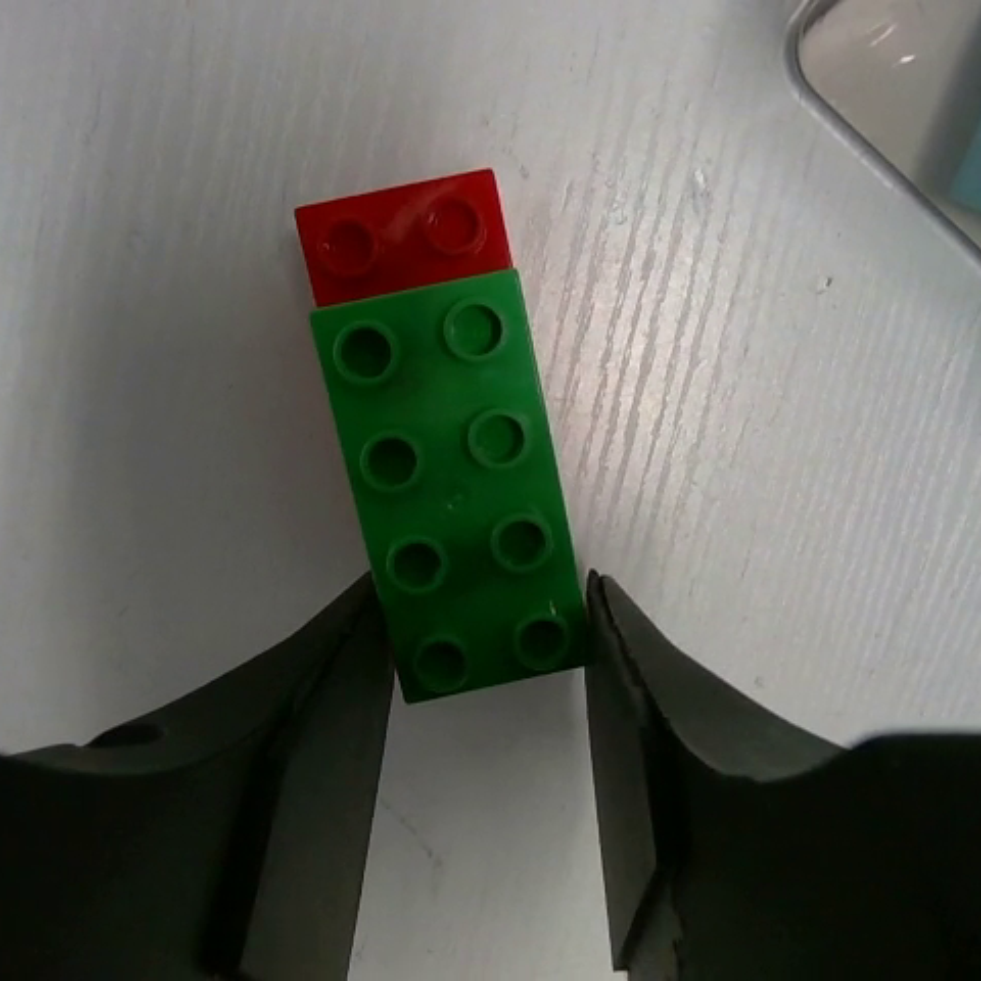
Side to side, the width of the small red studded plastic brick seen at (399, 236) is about 1.4 cm.
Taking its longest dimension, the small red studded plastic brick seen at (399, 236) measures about 3.0 cm.
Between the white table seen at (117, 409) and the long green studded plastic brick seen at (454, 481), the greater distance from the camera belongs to the white table.
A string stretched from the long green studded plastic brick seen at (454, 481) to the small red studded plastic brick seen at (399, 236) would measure 3.8 cm.
